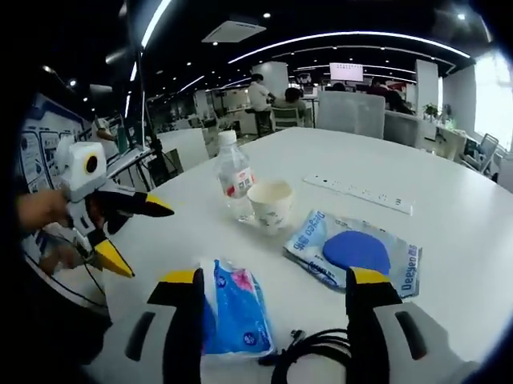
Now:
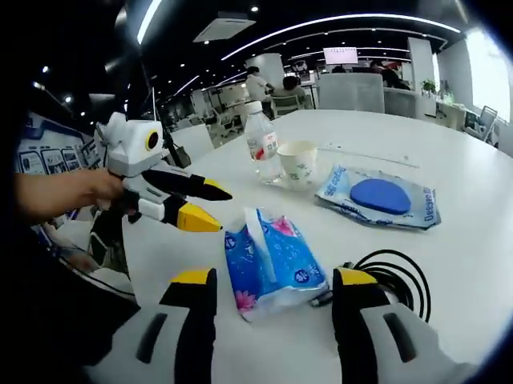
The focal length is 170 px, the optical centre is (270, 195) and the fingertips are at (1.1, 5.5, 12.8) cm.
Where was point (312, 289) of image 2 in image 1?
[255, 356]
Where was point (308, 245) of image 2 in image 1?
[265, 303]
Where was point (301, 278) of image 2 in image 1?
[249, 340]
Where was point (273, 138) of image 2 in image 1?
[246, 175]
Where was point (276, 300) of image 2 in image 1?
[221, 359]
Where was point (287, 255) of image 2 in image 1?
[238, 315]
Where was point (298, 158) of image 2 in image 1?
[268, 206]
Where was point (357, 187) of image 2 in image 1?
[333, 242]
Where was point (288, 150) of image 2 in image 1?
[259, 196]
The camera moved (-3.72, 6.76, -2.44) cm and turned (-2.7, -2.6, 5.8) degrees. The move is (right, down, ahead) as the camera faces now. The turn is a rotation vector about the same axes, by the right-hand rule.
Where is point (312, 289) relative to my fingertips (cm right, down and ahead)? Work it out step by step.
Match in image 1: (255, 356)
Lens distortion: too large to triangulate
Depth by eye ≈ 15.4 cm
Right of the camera ≈ 4.3 cm
Down from the camera ≈ 9.8 cm
Offset = (right, down, depth) − fingertips = (4.3, 9.8, 15.4) − (1.1, 5.5, 12.8) = (3.2, 4.3, 2.6) cm
Would the fingertips close on that exact spot? no
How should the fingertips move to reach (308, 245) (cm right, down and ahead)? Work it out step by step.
Match in image 1: (265, 303)
Lens distortion: too large to triangulate
Depth by eye ≈ 23.2 cm
Right of the camera ≈ 5.4 cm
Down from the camera ≈ 7.1 cm
Offset = (right, down, depth) − fingertips = (5.4, 7.1, 23.2) − (1.1, 5.5, 12.8) = (4.3, 1.6, 10.4) cm
Would the fingertips close on that exact spot? no
